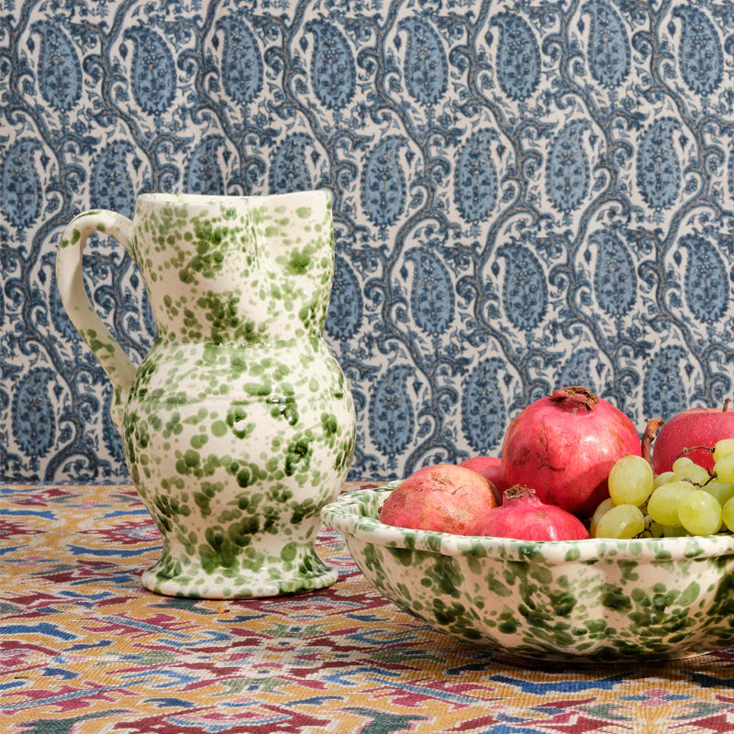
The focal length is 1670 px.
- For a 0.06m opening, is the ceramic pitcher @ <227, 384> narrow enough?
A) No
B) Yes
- A
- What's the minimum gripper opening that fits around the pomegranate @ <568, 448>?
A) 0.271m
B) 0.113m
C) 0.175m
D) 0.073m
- D
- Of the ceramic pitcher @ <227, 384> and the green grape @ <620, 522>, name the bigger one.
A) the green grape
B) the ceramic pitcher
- B
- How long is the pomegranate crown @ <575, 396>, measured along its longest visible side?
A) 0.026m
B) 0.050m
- A
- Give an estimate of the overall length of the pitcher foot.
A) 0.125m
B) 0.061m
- A
